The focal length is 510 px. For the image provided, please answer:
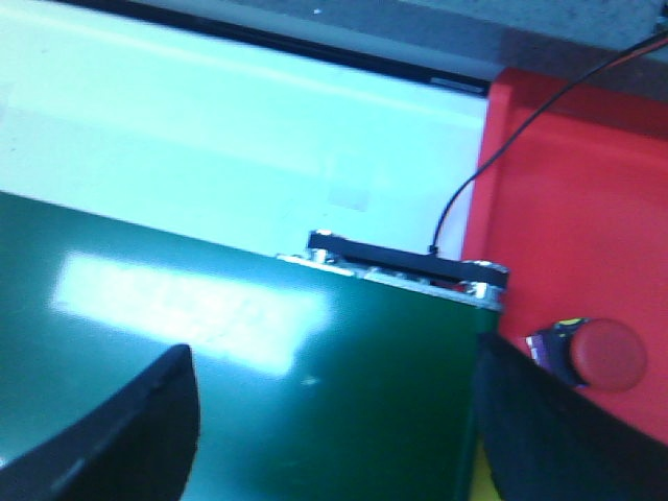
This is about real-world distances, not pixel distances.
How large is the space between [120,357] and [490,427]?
0.229 metres

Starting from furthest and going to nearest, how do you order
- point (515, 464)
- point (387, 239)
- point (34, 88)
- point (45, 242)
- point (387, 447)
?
point (34, 88), point (387, 239), point (45, 242), point (387, 447), point (515, 464)

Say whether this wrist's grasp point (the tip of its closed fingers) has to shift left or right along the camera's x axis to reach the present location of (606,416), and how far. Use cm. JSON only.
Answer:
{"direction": "right", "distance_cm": 3.9}

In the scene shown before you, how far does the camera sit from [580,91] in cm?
34.8

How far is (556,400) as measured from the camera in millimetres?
84

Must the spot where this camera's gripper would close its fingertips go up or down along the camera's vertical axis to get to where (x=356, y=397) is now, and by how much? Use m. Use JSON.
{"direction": "down", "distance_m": 0.052}

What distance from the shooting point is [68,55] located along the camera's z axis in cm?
38.9

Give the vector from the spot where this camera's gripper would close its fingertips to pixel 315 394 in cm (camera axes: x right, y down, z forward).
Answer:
(-1.1, 5.1, 15.8)

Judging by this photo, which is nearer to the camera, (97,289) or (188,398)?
(188,398)

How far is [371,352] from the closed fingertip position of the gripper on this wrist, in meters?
0.165

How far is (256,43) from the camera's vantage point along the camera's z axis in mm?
400

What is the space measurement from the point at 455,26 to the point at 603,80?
101 millimetres

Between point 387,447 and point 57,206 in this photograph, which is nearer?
point 387,447

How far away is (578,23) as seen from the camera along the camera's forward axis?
11.51 inches

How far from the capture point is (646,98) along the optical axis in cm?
33.6

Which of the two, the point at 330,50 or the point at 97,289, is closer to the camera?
the point at 97,289

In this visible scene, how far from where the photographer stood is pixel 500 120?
34.9 centimetres

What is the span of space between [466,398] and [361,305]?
2.86 inches

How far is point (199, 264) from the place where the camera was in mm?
289

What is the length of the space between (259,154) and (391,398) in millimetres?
193

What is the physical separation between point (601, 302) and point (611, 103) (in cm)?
13.4

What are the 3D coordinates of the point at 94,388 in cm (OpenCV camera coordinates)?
(-12.6, 8.0, 27.6)

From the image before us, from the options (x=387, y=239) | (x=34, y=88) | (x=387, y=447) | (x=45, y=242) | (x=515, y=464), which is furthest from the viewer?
(x=34, y=88)

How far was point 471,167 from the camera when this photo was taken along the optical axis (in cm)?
36.6

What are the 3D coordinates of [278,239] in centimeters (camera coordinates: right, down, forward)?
(-3.6, 0.1, 35.6)

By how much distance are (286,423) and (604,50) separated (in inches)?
10.58

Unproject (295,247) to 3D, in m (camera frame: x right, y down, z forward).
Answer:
(-0.024, 0.006, 0.354)
